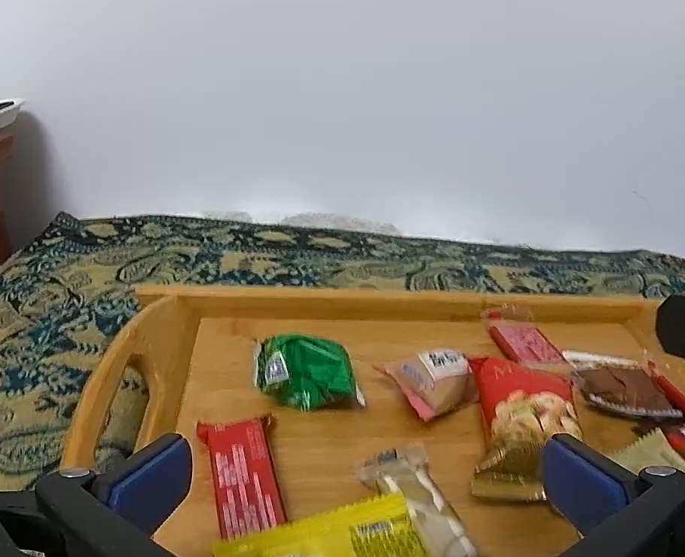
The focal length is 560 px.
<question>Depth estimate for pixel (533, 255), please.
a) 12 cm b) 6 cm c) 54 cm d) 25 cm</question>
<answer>c)</answer>
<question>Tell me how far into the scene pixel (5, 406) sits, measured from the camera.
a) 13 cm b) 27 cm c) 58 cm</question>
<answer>b)</answer>
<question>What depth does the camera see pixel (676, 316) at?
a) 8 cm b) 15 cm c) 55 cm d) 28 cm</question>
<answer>b)</answer>
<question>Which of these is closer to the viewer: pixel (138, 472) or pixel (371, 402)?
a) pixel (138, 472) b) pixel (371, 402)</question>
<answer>a)</answer>
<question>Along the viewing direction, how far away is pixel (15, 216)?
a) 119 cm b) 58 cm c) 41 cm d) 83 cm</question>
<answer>b)</answer>
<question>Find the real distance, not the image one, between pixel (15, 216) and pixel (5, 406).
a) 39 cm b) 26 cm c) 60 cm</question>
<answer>a)</answer>
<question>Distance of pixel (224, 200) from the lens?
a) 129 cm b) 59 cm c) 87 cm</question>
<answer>b)</answer>
